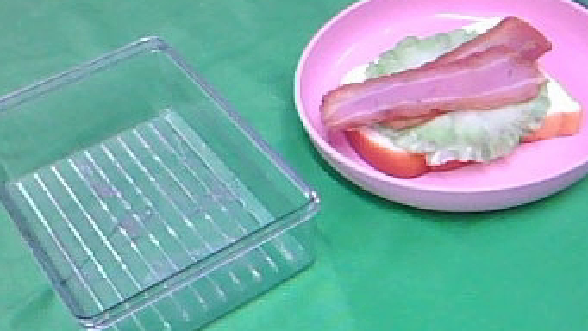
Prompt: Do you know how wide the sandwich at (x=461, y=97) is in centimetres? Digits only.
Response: 14.1

